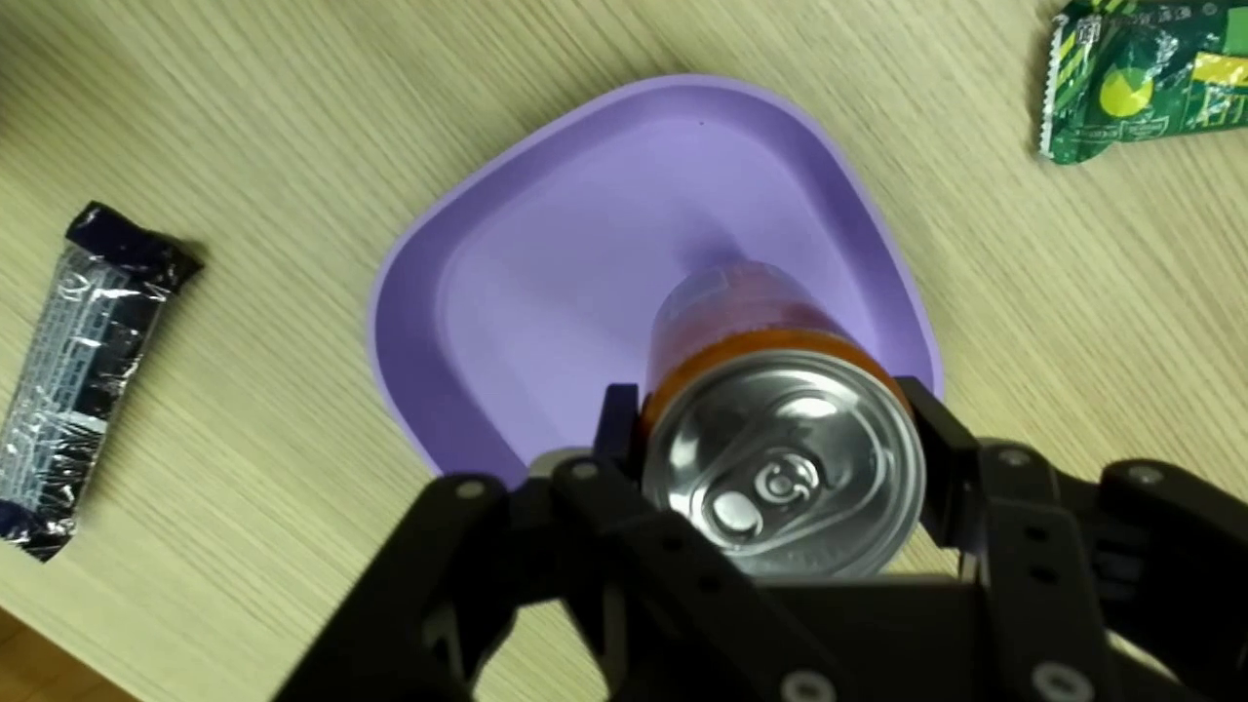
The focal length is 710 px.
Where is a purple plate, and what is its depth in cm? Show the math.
Pixel: (682, 176)
Endpoints: (369, 327), (879, 218)
Apparent size = sqrt((879 - 369)**2 + (327 - 218)**2) = 522 px
True size ~ 17.7 cm
Distance = focal length * true size / apparent size = 710 * 17.7 / 522 = 24.1 cm
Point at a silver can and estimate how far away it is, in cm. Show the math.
Pixel: (786, 451)
Endpoints: (691, 383), (902, 545)
Apparent size = sqrt((902 - 691)**2 + (545 - 383)**2) = 266 px
True size ~ 5.3 cm
Distance = focal length * true size / apparent size = 710 * 5.3 / 266 = 14.1 cm
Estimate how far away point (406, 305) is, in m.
0.26
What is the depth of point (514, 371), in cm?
28.6
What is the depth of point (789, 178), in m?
0.25
